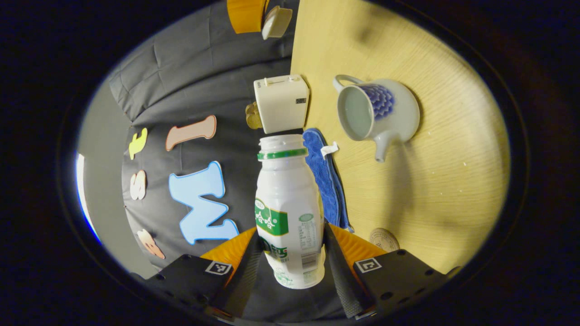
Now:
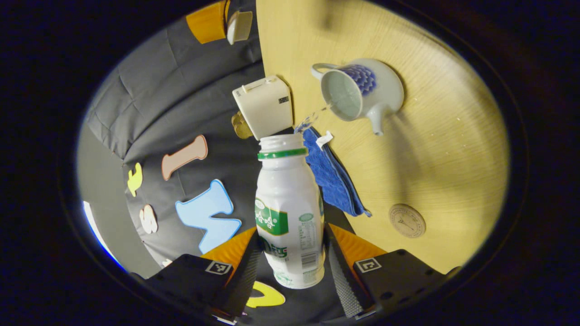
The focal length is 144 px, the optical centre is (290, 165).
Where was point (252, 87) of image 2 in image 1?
[273, 82]
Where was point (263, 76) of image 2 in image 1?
[287, 73]
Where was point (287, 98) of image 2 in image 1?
[305, 99]
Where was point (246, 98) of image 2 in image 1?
[265, 91]
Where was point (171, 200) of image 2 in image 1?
[166, 171]
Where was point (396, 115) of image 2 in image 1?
[404, 144]
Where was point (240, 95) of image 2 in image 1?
[260, 86]
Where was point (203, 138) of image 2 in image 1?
[214, 119]
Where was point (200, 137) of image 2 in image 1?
[211, 117]
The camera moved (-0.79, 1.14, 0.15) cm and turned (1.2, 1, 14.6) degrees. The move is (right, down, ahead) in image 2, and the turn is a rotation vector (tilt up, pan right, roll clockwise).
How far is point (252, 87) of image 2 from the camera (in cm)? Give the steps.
Same point in image 1: (273, 82)
Lens distortion: too large to triangulate
Depth by eye: about 37.3 cm
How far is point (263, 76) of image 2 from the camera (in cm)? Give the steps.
Same point in image 1: (287, 73)
Lens distortion: too large to triangulate
Depth by eye: about 57.7 cm
